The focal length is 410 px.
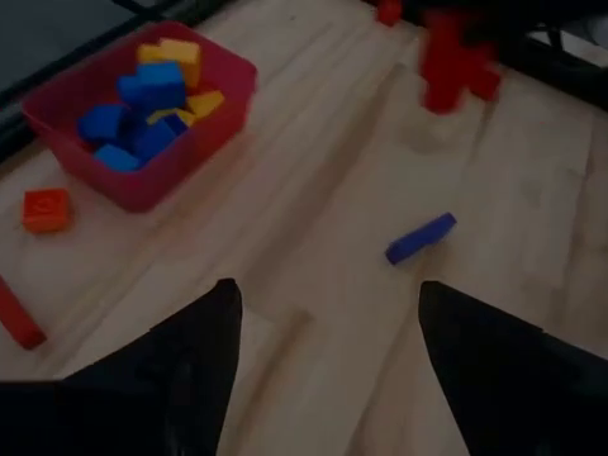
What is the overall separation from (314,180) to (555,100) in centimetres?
41.5

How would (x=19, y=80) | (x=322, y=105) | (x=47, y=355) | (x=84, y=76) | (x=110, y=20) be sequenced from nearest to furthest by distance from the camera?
(x=47, y=355) → (x=84, y=76) → (x=322, y=105) → (x=19, y=80) → (x=110, y=20)

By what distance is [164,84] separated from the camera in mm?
379

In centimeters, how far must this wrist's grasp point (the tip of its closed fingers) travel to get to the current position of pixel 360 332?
24.9

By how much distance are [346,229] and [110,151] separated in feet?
0.75

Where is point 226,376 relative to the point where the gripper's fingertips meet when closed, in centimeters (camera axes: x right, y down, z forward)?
(-2.6, 1.3, -1.9)

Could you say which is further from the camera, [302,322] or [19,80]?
[19,80]

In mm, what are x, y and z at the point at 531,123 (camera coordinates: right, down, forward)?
(308, -142, 557)

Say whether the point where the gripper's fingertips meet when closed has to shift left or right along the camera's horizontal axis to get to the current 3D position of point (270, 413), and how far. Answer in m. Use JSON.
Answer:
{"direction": "left", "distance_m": 0.033}

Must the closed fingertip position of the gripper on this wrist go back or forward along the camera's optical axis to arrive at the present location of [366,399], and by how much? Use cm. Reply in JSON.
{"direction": "forward", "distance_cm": 20.7}

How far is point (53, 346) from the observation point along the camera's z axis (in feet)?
0.97

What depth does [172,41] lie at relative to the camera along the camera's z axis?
0.41 metres

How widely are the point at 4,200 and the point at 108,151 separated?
99 millimetres

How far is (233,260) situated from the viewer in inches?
14.27

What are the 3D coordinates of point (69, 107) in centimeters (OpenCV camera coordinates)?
(-21.6, -11.1, 37.3)

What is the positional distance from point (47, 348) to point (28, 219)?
0.11m

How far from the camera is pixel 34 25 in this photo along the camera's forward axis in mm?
1802

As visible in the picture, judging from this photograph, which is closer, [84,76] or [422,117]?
[84,76]

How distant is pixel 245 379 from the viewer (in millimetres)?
308

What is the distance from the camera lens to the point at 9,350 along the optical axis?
29.0 centimetres

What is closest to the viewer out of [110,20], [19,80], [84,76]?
[84,76]

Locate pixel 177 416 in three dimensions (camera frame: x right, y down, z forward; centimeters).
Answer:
(-2.0, 2.9, 6.3)

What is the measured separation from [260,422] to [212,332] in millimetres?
248

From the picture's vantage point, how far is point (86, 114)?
386 mm

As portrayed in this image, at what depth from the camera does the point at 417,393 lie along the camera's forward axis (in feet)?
1.07

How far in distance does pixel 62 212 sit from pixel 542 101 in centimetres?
62.2

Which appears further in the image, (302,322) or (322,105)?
(322,105)
